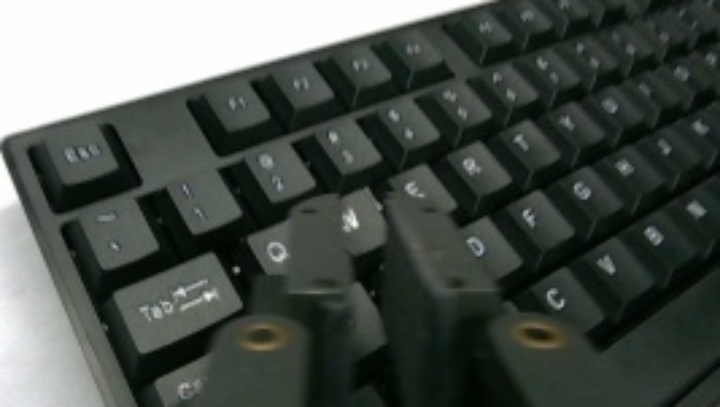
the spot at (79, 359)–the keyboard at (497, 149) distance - 0.115 m
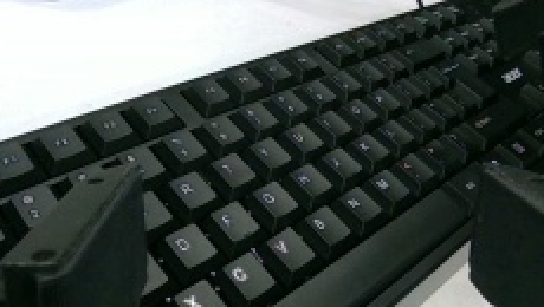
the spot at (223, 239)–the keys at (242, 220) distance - 0.010 m
